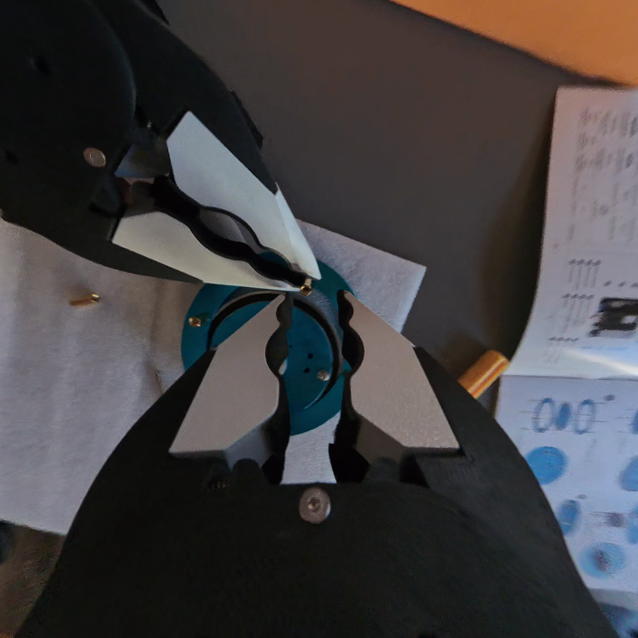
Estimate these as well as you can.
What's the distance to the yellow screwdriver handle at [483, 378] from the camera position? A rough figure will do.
20 centimeters

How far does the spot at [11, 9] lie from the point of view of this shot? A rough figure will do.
7 centimeters

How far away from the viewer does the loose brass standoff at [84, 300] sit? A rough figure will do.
18 centimeters

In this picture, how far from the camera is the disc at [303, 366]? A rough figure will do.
18 centimeters

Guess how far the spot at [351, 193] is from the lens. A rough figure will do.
18 centimeters

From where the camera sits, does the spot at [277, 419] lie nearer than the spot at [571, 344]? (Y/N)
Y

